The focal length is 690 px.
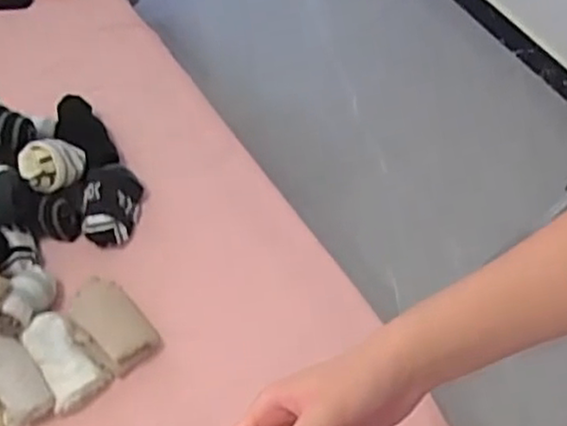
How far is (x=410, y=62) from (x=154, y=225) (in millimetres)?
1293

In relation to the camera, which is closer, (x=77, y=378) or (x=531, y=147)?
(x=77, y=378)

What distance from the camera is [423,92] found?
6.417 ft

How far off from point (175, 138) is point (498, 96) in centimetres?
128.6

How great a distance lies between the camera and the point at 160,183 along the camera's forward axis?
34.28 inches

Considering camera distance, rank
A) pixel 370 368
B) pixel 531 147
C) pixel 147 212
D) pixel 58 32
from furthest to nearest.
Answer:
pixel 531 147, pixel 58 32, pixel 147 212, pixel 370 368

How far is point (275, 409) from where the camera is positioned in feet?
1.254

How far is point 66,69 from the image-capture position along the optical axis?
101.3 centimetres

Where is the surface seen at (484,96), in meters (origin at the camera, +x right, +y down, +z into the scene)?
(0.570, -0.328, 1.947)

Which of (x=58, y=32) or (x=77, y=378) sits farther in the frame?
(x=58, y=32)

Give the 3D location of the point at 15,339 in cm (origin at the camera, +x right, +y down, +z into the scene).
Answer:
(-28.4, 13.5, 73.8)

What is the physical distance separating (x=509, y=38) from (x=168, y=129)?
1.052 meters

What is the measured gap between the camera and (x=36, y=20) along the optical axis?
40.76 inches

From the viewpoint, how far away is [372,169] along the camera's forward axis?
1985 mm

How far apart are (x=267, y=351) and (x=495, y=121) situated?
1.394 meters

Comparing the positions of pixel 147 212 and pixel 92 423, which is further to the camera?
pixel 147 212

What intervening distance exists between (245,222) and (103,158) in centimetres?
19.2

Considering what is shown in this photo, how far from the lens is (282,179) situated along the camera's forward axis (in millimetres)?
1952

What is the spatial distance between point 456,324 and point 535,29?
1.309 metres

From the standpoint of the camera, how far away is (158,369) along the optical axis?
29.35 inches

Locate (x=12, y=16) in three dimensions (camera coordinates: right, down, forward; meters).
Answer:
(-0.404, -0.292, 1.042)

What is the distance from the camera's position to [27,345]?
739mm

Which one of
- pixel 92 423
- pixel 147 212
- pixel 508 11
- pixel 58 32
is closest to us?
pixel 92 423
